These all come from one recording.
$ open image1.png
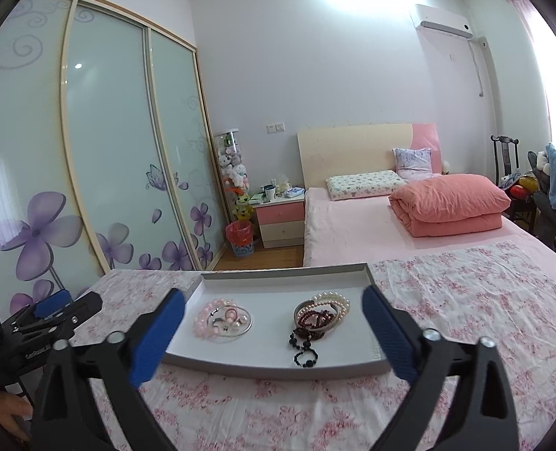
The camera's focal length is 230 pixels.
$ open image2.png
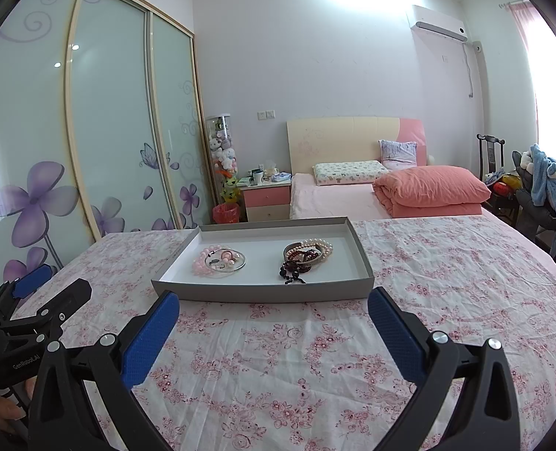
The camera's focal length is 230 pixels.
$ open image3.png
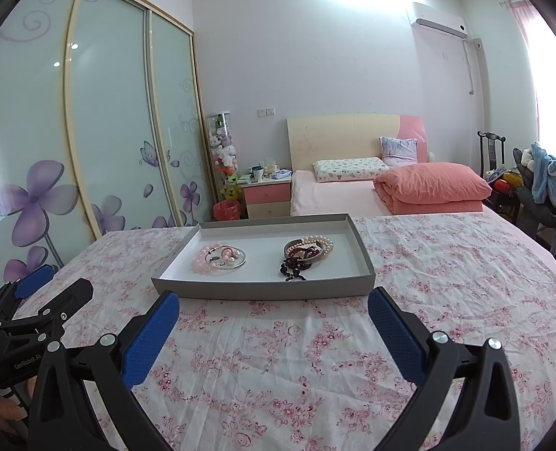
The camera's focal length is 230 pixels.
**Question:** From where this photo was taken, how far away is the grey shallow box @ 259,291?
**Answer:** Close to 0.29 m.

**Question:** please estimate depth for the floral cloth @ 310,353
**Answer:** About 0.21 m.

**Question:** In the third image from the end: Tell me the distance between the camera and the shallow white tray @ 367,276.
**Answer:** Roughly 0.37 m.

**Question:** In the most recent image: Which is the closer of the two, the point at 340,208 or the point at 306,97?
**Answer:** That would be the point at 340,208.

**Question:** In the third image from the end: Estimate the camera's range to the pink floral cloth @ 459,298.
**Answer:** It's roughly 0.27 m from the lens.

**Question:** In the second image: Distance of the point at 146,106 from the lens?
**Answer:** I'd estimate 1.28 m.

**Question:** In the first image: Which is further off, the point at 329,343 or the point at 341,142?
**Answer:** Looks like the point at 341,142.

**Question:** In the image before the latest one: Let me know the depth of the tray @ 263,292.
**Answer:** Roughly 0.29 m.

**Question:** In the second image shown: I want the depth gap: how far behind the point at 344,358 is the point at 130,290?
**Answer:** Approximately 0.14 m.

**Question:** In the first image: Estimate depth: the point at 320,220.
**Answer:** That's 1.48 m.

